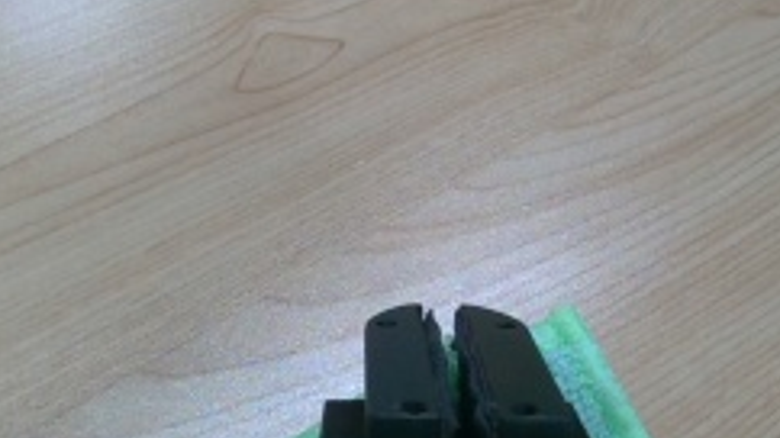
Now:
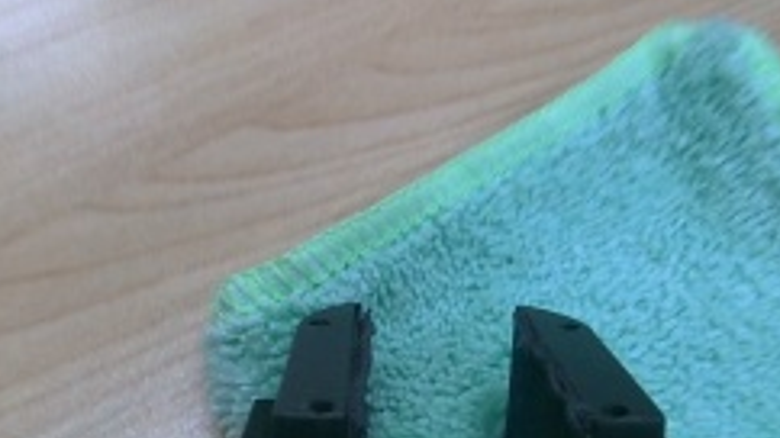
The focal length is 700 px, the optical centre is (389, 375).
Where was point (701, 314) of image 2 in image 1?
out of view
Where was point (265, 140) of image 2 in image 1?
[152, 392]
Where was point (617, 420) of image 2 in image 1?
on the gripper
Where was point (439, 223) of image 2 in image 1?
out of view
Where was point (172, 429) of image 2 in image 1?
out of view
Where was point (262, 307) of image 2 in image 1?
out of view
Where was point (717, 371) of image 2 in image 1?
out of view
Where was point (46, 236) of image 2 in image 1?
out of view
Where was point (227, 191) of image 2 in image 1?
out of view
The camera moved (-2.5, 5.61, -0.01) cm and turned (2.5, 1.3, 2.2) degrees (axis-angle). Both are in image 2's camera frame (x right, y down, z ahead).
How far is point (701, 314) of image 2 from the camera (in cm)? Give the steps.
Same point in image 1: out of view, so can't triangulate
Depth ≈ 11.9 cm
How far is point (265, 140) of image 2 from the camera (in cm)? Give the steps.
Same point in image 1: (152, 392)
Lens distortion: small
Corrected for the turn = (152, 392) rotated by (-2.5, -1.3, -2.2) degrees = (135, 432)
Disparity in y = 432 − 140 = 292 px
Pixels from centre = 432 − 375 = 57 px
Depth = (focal length × move down − pixels from centre × move ahead) / disparity = (700 × 5.61 − 57 × (-0.01)) / 292 = (3927 − (-0.57)) / 292 = 3927.57 / 292 = 13.5 cm
